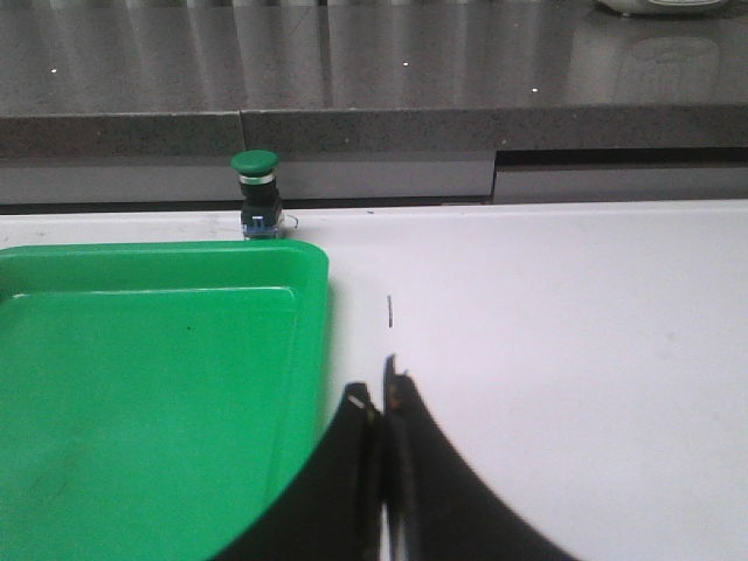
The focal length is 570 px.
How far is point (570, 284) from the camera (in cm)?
42.6
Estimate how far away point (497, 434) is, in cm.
30.9
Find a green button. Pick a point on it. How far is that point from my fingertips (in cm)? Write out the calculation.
Where the fingertips would meet: pixel (385, 424), depth ≈ 11.7 cm
Green button: pixel (253, 163), depth ≈ 44.8 cm
Forward = object depth − fingertip depth = 44.8 − 11.7 = 33.1 cm
Right of the fingertips ≈ -9.4 cm
Down from the fingertips ≈ -11.3 cm
Distance = √(forward² + right² + down²) = √(33.1² + (-9.4)² + (-11.3)²) = 36.2 cm
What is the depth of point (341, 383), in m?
0.342
